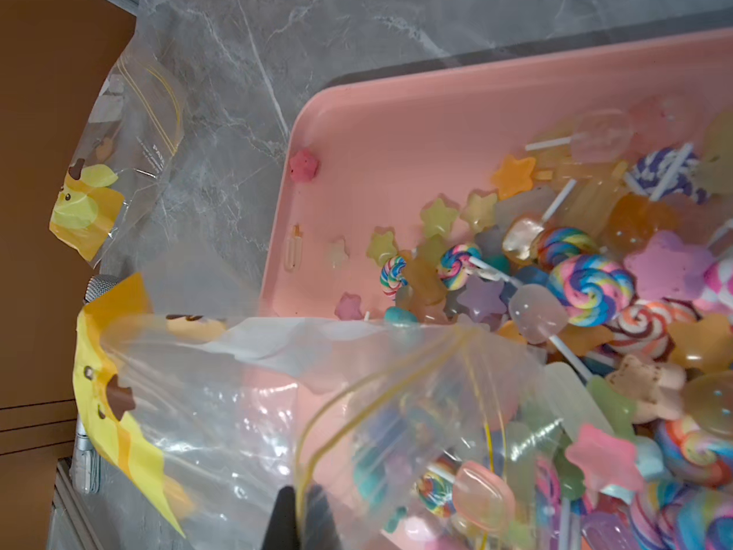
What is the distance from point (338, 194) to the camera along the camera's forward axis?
0.935 feet

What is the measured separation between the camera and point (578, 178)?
0.199 metres

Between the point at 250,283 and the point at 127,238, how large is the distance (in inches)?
10.88

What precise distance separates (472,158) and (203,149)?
0.292 m

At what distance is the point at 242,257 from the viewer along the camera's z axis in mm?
347

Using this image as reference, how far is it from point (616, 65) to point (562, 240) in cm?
7.8

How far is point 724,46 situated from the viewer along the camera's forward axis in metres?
0.179

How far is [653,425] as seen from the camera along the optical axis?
15.5 cm

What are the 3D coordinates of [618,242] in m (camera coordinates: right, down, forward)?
(0.099, -0.012, 0.178)

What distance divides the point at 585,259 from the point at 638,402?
54 millimetres

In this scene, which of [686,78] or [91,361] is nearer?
[91,361]

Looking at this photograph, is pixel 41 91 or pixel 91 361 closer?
pixel 91 361

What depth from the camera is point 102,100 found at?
403mm

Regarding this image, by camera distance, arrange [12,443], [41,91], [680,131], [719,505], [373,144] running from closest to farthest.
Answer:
[719,505] → [680,131] → [373,144] → [41,91] → [12,443]

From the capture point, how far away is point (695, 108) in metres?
0.185

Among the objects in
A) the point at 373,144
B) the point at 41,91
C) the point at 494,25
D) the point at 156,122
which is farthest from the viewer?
the point at 41,91

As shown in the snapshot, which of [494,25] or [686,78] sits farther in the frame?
[494,25]

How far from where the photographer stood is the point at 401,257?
25.1 cm

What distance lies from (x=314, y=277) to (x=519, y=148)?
0.151 meters

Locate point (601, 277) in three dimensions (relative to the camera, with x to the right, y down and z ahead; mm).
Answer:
(90, 1, 173)

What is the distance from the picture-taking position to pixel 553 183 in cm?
21.0

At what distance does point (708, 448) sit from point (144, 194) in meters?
0.483

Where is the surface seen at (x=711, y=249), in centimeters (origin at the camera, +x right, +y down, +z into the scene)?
(12.4, -0.8, 16.7)
